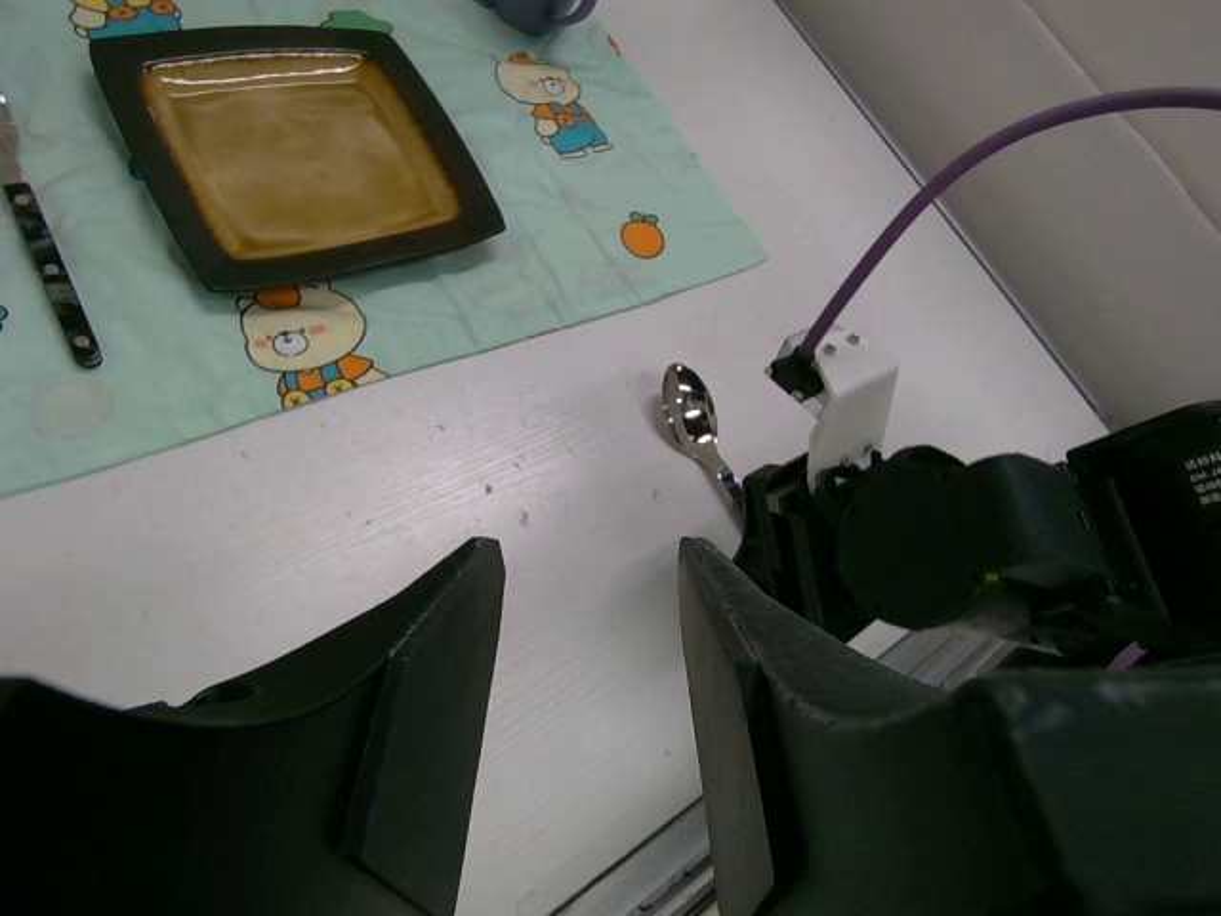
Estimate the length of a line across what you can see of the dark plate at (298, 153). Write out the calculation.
True size ≈ 19.8 cm
Edges: (143, 175), (441, 108)
Size in pixels = √((441 - 143)² + (175 - 108)²) = 305 px
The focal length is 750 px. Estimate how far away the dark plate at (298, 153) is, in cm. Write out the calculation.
Depth = focal length · true size / size in pixels = 750 · 19.8 / 305 = 48.7 cm
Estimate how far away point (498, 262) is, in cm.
50.8
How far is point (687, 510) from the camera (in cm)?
48.1
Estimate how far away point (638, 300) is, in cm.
54.0
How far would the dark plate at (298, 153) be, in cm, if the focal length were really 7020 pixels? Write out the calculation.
Depth = focal length · true size / size in pixels = 7020 · 19.8 / 305 = 455.7 cm
